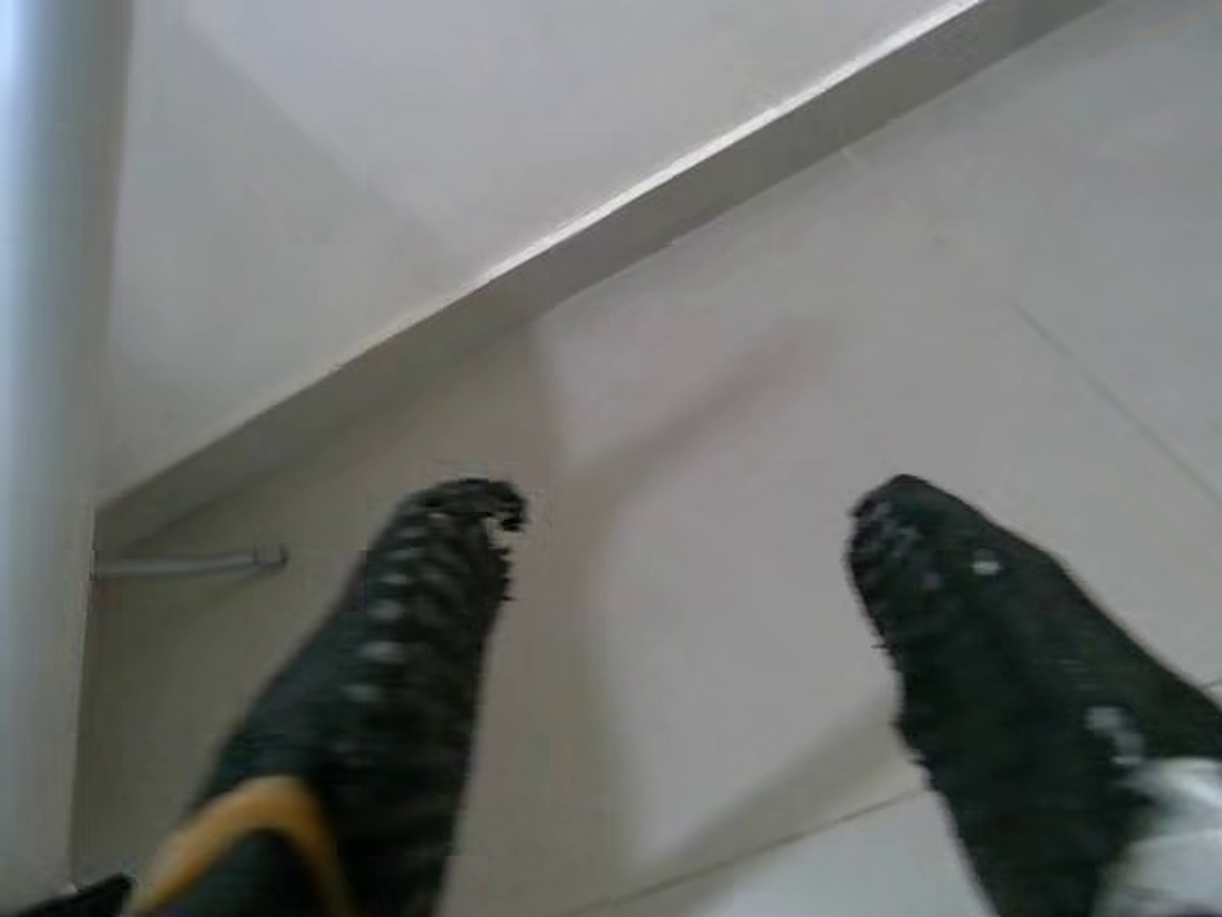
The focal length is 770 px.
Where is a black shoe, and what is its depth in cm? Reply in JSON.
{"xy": [1037, 705], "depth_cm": 6.3}
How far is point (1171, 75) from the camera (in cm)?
76.1
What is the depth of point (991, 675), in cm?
6.8
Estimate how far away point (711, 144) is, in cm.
88.2
